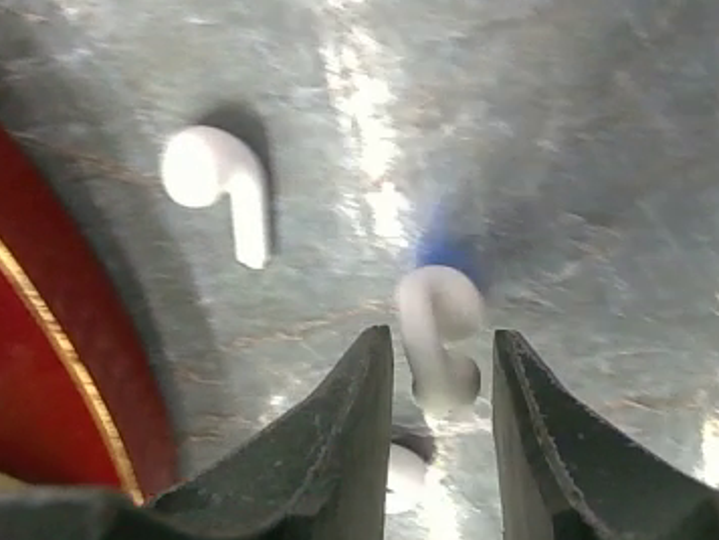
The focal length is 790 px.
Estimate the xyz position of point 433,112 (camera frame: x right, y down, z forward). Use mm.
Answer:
(13, -29, 142)

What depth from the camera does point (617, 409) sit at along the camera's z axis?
16.1cm

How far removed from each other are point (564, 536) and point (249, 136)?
111 mm

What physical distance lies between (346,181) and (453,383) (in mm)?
44

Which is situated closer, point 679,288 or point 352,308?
point 679,288

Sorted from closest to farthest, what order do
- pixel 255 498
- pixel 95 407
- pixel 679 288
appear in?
pixel 255 498, pixel 679 288, pixel 95 407

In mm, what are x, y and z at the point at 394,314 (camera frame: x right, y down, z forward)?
(8, 9, 167)

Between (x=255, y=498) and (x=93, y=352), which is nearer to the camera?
(x=255, y=498)

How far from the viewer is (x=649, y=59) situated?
12.5 centimetres

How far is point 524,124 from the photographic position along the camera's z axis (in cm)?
13.7

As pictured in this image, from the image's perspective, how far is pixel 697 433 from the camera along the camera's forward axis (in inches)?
6.22

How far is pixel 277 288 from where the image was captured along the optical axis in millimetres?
173

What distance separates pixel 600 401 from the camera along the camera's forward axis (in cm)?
16.2

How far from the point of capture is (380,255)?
16.1 centimetres

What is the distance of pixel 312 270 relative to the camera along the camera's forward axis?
16.8cm

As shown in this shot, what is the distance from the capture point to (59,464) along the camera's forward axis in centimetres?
22.0

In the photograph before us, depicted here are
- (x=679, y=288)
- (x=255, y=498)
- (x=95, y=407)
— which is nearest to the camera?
(x=255, y=498)

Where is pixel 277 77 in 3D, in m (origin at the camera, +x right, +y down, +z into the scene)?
(-0.015, -0.036, 0.148)

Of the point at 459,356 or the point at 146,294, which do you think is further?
the point at 146,294

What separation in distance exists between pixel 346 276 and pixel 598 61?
6.7 cm

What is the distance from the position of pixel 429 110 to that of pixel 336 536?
8.3 centimetres

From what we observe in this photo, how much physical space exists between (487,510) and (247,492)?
0.121 meters

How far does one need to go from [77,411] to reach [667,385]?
0.143 metres
